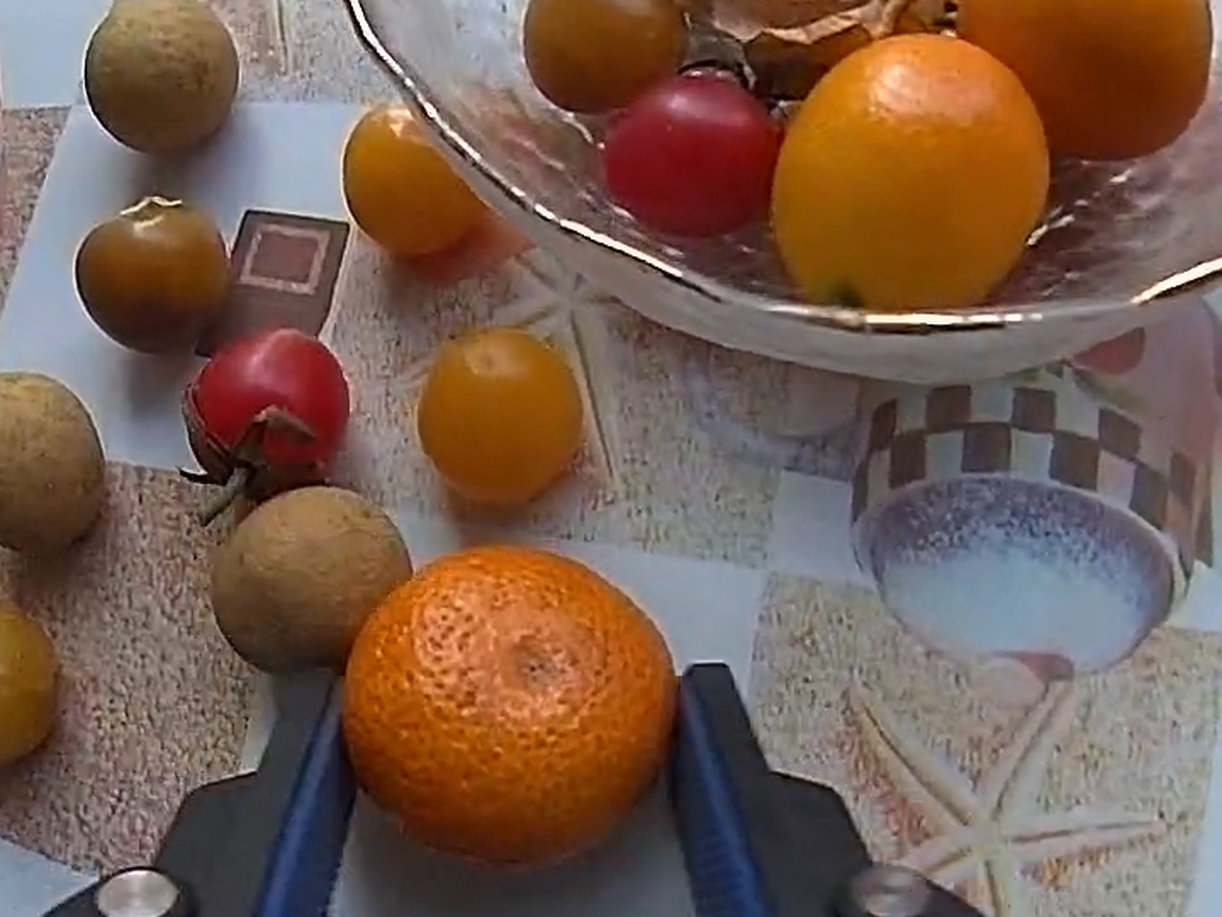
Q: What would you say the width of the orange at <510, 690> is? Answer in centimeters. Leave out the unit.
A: 3.6
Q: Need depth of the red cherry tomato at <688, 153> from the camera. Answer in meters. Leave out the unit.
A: 0.124
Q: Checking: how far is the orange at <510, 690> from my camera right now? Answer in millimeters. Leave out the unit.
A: 106
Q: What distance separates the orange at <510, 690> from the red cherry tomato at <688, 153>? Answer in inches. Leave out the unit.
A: 2.6
